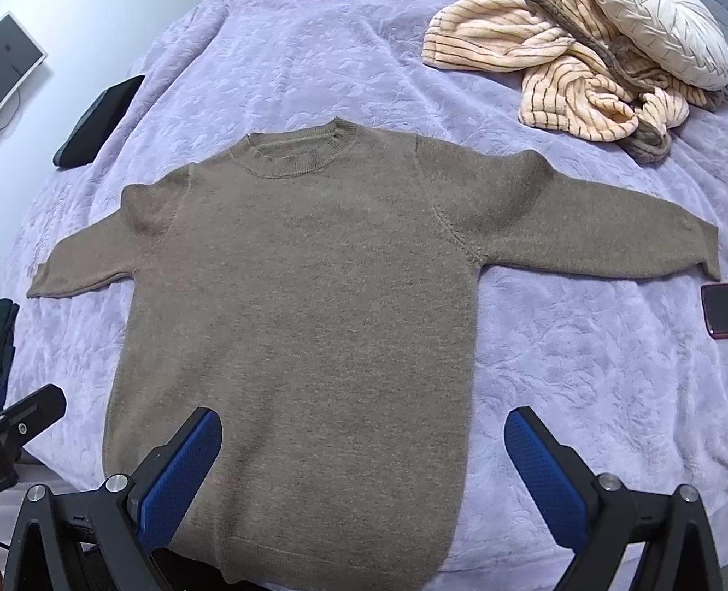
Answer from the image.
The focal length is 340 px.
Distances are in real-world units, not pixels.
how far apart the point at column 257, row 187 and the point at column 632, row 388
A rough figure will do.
approx. 48 cm
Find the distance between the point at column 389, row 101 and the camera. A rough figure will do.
approx. 43 cm
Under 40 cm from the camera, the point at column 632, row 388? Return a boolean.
true
